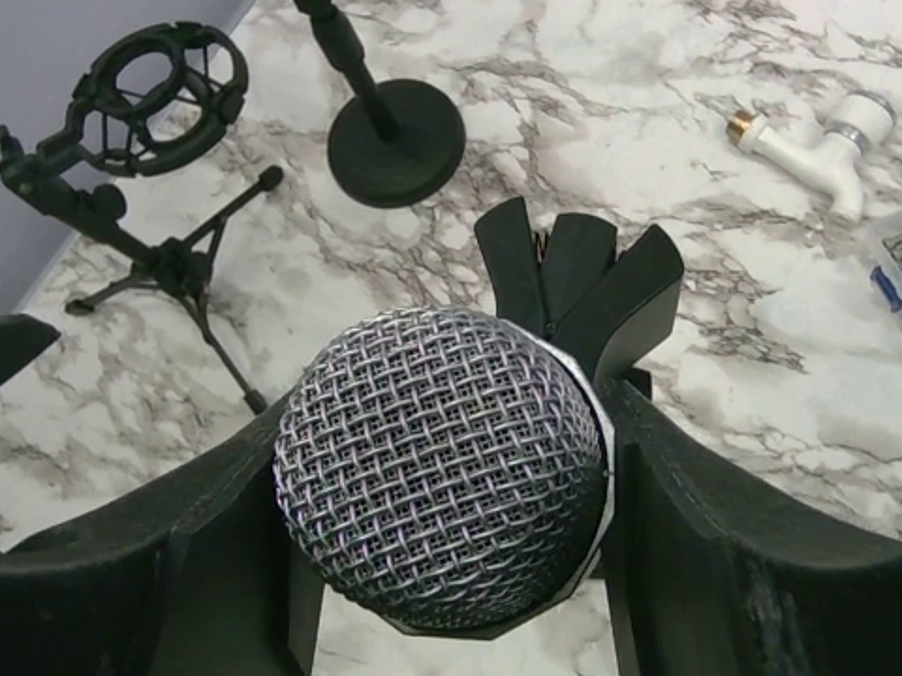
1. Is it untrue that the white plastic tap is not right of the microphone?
yes
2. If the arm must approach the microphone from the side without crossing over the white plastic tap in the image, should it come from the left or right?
left
